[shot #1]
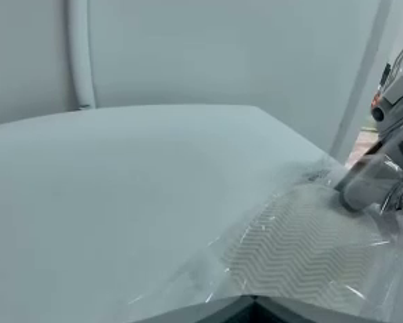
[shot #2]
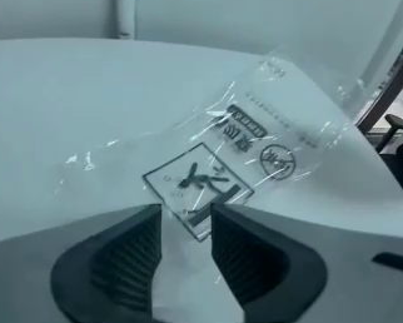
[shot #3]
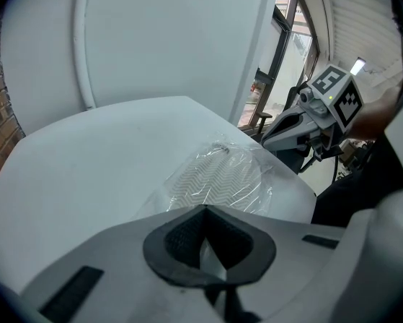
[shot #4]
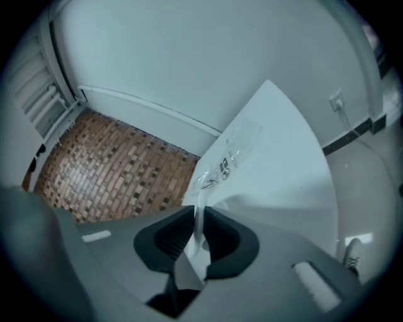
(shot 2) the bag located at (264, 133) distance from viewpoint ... 0.24 m
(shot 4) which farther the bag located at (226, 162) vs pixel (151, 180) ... Pixel (151, 180)
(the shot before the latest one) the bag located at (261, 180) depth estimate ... 0.17 m
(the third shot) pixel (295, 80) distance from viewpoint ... 1.61 m
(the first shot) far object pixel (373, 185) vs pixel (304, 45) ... Pixel (304, 45)
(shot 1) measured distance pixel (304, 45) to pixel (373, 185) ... 0.60 m
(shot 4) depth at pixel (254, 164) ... 0.19 m
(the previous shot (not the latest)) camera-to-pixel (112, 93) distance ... 0.34 m
